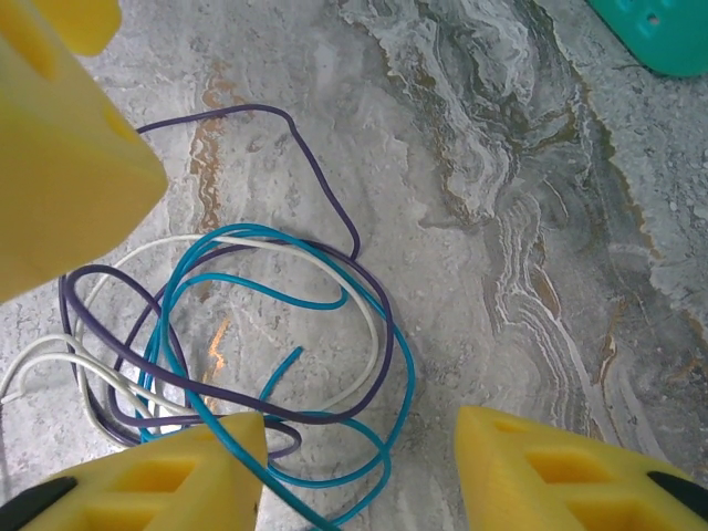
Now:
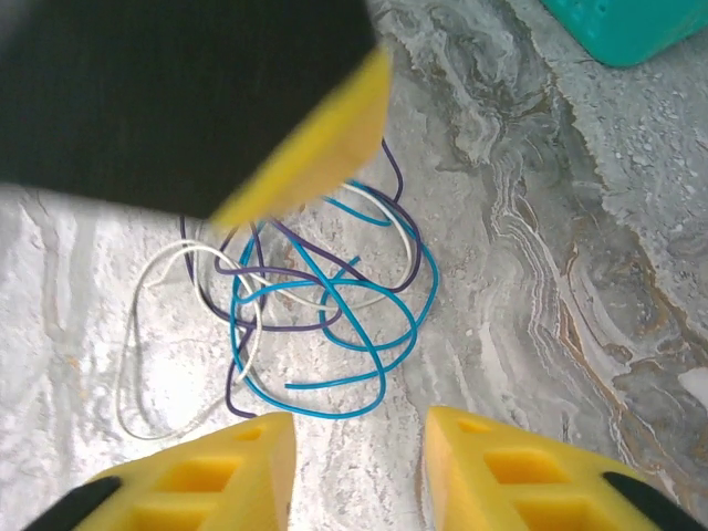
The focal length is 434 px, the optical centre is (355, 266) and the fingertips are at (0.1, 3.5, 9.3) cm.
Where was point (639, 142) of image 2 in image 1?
[703, 186]
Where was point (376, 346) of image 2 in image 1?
[334, 480]
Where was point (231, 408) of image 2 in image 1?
out of view
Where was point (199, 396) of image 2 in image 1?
out of view
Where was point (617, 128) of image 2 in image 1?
[672, 167]
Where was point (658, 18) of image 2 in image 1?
out of view
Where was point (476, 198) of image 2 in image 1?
[475, 268]
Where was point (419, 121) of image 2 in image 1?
[398, 152]
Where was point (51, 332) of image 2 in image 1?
out of view
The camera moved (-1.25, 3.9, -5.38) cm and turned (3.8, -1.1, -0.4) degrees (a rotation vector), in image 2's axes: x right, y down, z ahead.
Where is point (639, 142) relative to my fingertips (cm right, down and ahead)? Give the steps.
Same point in image 1: (703, 186)
Lens distortion: small
With the camera's turn undone = (703, 186) rotated by (-3.8, 1.1, 0.4) degrees = (714, 217)
Disparity in x = 714 - 639 = 75 px
Pixels from centre = 714 - 355 = 359 px
Depth = (focal length * move right - pixels from centre * move ahead) / disparity = (434 * (-1.25) - 359 * (-5.38)) / 75 = (-542.5 - (-1931.42)) / 75 = 1388.92 / 75 = 18.5 cm
Right of the camera: about 12.3 cm
Down from the camera: about -5.4 cm
Offset = (right, down, depth) - fingertips = (12.3, -5.4, 18.5) - (0.1, 3.5, 9.3) = (12.2, -8.9, 9.2) cm
Between the fingers? no
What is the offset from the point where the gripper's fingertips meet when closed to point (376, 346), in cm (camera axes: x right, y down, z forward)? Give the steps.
Same point in image 1: (334, 480)
Lens distortion: small
With the camera's turn undone = (334, 480) rotated by (-3.8, 1.1, 0.4) degrees = (340, 517)
Disparity in y = 517 - 346 = 171 px
Pixels from centre = 517 - 266 = 251 px
Depth = (focal length * move down - pixels from centre * move ahead) / disparity = (434 * 3.9 - 251 * (-5.38)) / 171 = (1692.6 - (-1350.38)) / 171 = 3042.98 / 171 = 17.8 cm
Right of the camera = (x - centre x) * depth / focal length = (376 - 355) * 17.8 / 434 = 0.9 cm
Down from the camera = (y - centre y) * depth / focal length = (346 - 266) * 17.8 / 434 = 3.3 cm
Offset = (right, down, depth) - fingertips = (0.9, 3.3, 17.8) - (0.1, 3.5, 9.3) = (0.8, -0.2, 8.5) cm
Between the fingers? no
